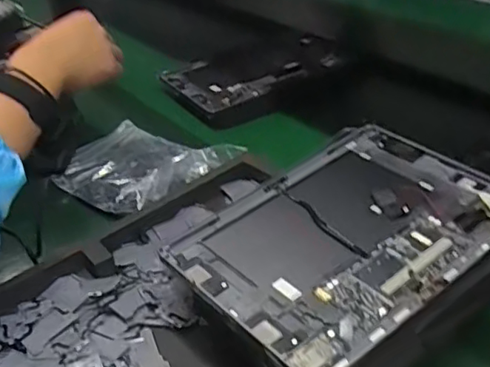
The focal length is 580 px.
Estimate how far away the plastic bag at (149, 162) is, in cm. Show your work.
Edge pixels: (52, 181), (246, 149)
Physical size: about 23.8 cm
Size in pixels = sqrt((246 - 52)^2 + (181 - 149)^2) = 197 px
Depth = focal length * physical size / size in pixels = 580 * 23.8 / 197 = 70.1 cm
